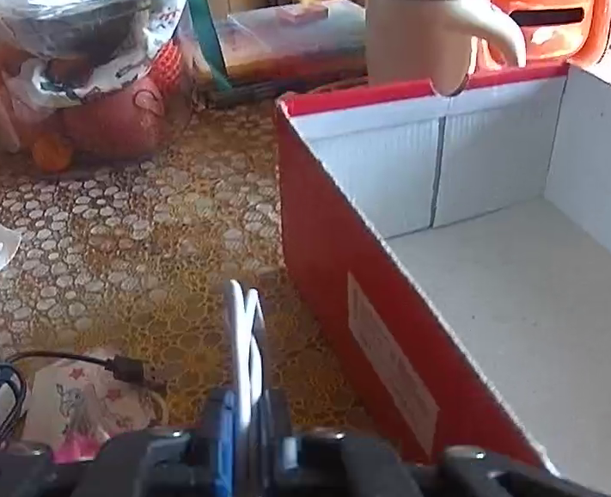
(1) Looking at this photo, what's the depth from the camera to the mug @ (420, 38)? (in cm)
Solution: Its depth is about 43.5 cm.
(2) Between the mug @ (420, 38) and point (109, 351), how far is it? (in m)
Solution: Looks like 0.297 m.
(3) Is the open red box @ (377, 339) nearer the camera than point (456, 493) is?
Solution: No.
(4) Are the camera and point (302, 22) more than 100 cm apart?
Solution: No.
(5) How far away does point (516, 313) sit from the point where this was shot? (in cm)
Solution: It's about 33.6 cm away.
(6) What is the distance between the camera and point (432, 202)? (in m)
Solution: The depth is 0.382 m.
